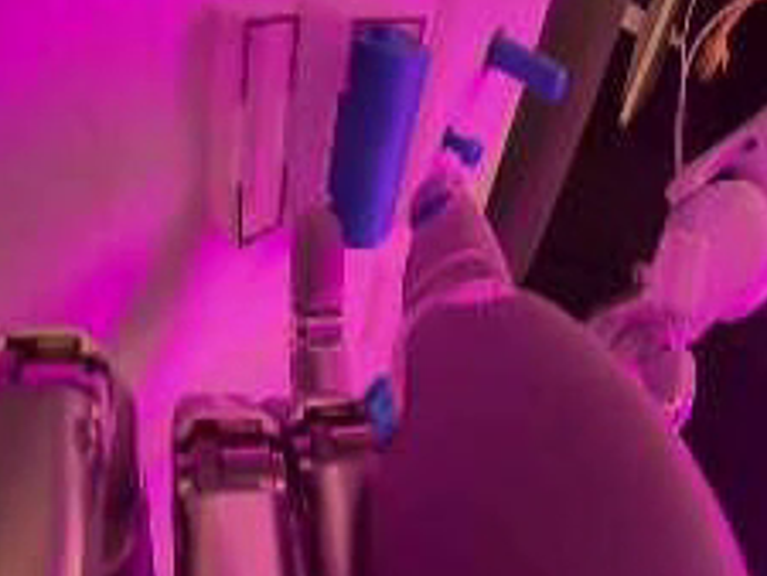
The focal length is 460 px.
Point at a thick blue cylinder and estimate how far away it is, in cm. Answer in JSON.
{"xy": [383, 93], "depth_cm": 13.0}
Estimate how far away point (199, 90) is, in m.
0.106
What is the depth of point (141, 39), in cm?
8.5
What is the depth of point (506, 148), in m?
0.362
